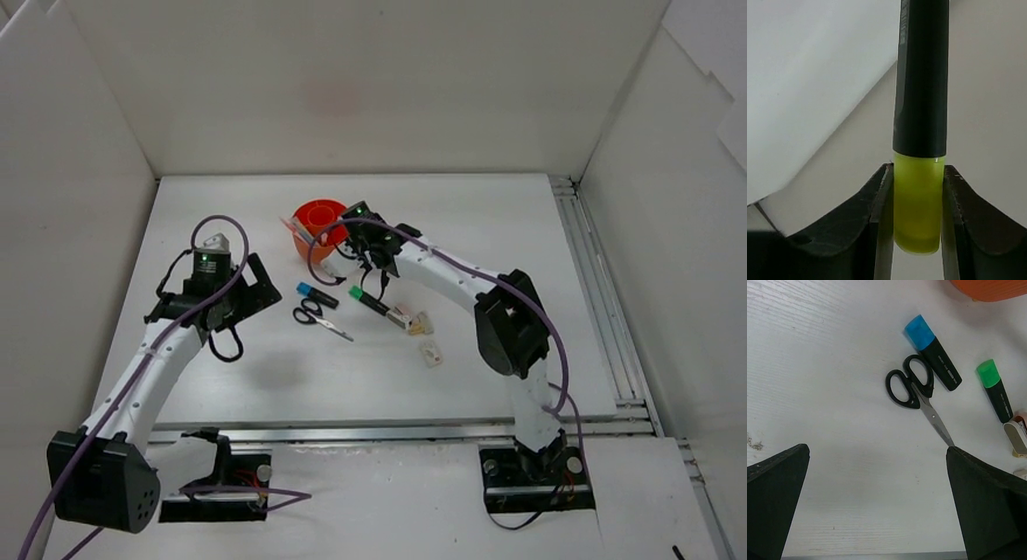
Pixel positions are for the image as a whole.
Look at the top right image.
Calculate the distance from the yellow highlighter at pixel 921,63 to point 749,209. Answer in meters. 0.725 meters
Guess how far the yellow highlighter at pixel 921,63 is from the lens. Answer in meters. 0.111 meters
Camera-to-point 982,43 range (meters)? 0.423 meters
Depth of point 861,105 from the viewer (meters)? 0.547 meters
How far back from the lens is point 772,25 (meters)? 0.260 meters
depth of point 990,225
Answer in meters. 0.080 meters
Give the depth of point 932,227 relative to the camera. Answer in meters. 0.118 meters
